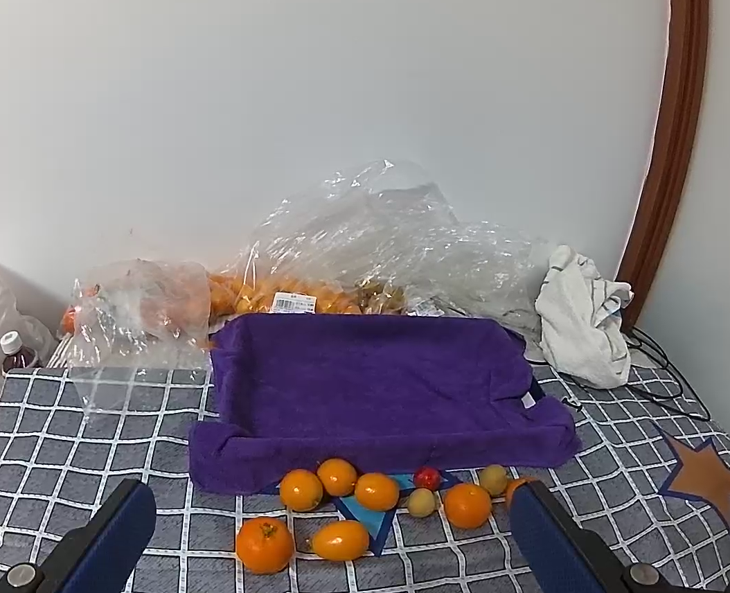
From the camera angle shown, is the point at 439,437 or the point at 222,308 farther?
the point at 222,308

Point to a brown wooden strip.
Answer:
(680, 88)

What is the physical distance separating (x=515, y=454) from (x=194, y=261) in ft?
1.624

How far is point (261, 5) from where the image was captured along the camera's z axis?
45.2 centimetres

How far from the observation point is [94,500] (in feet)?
0.902

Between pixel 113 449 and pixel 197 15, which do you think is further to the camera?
pixel 197 15

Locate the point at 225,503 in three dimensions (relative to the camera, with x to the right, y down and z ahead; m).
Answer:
(-0.112, 0.165, 0.302)

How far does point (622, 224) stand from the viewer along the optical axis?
698 millimetres

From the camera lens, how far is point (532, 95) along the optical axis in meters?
0.567

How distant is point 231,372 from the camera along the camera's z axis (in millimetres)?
399

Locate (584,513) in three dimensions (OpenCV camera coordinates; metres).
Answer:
(0.211, 0.192, 0.322)

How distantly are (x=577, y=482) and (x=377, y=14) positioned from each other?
0.604 metres

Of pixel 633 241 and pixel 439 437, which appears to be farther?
pixel 633 241

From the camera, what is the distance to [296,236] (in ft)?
1.905

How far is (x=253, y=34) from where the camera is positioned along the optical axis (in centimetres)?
47.0

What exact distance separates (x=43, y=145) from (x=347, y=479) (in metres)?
0.606

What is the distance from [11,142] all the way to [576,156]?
2.895 ft

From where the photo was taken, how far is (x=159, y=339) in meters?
0.437
